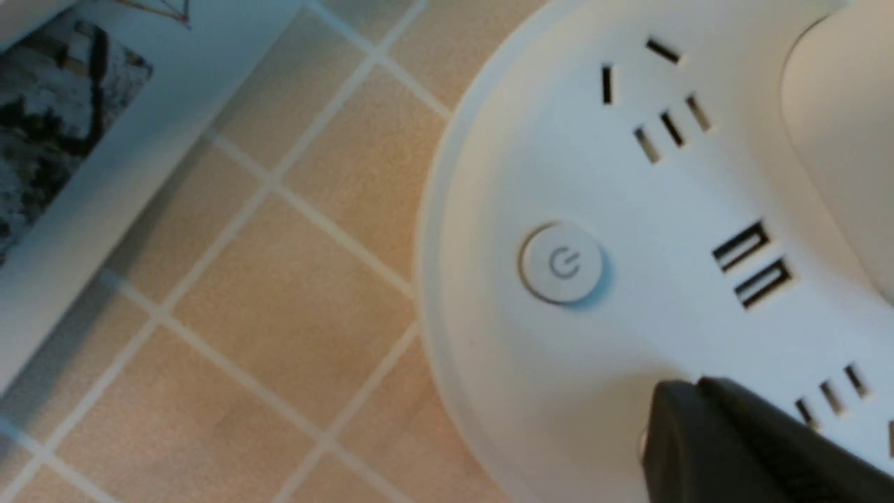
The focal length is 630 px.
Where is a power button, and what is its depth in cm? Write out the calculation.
Location: (560, 253)
Edges: (520, 263), (602, 263)
Size in pixels = 602 − 520 = 82 px
Real size ≈ 1.5 cm
Depth = focal length × real size / size in pixels = 630 × 1.5 / 82 = 11.5 cm
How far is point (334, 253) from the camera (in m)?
0.140
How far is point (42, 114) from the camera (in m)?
0.132
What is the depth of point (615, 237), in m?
0.116
